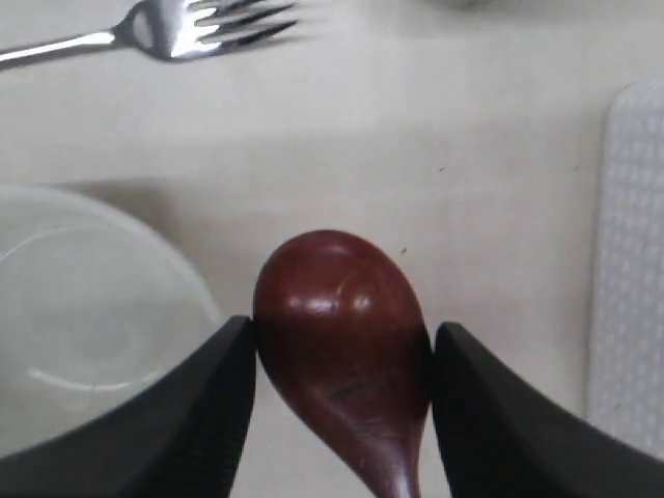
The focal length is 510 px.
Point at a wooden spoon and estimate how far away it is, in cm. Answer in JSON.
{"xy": [344, 347], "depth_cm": 11.4}
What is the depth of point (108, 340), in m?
0.22
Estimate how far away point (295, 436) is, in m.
0.25
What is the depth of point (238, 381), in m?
0.10
